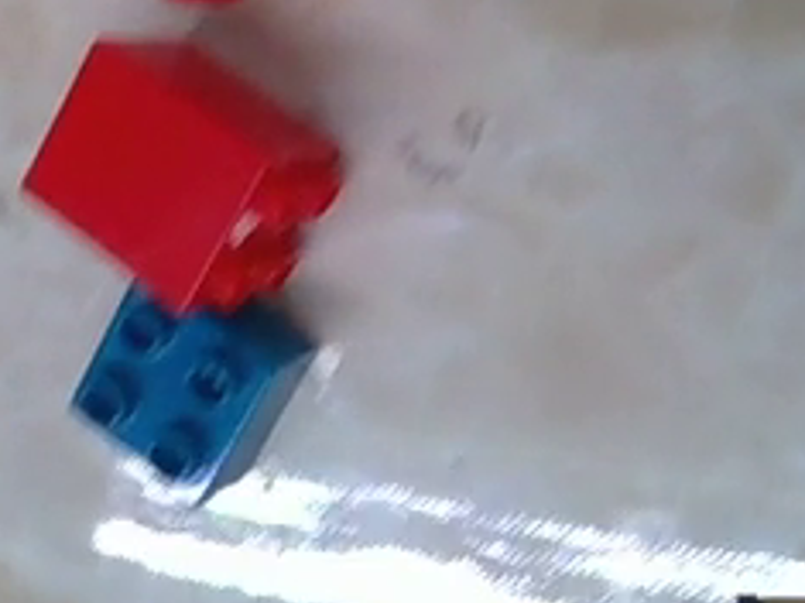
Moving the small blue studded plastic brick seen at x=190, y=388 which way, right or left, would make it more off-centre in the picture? left
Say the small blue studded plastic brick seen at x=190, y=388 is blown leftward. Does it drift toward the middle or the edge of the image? the edge
